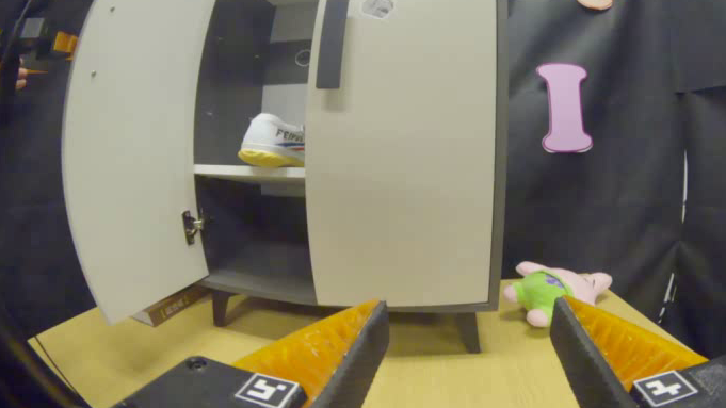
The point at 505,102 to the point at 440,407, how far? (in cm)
roughly 48.5cm
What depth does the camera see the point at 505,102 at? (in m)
That's 0.414m.
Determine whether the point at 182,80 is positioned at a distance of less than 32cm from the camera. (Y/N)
N
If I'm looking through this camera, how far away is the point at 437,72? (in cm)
The camera is 41.9cm from the point at 437,72.
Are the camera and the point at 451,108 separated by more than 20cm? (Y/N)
Y
